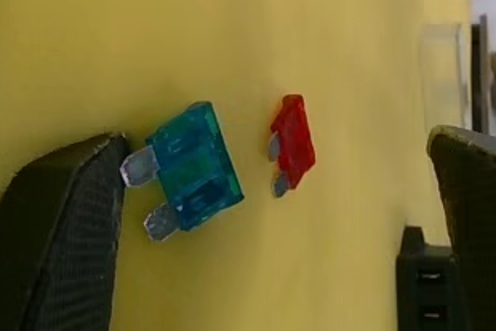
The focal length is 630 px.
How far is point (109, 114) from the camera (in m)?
0.09
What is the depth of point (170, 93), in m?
0.11
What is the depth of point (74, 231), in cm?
6.5
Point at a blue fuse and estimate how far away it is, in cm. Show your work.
Location: (184, 155)
Opposite edges: (160, 126), (204, 221)
Size in pixels = sqrt((204 - 160)^2 + (221 - 126)^2) = 105 px
True size ≈ 1.7 cm
Depth = focal length * true size / size in pixels = 630 * 1.7 / 105 = 10.2 cm
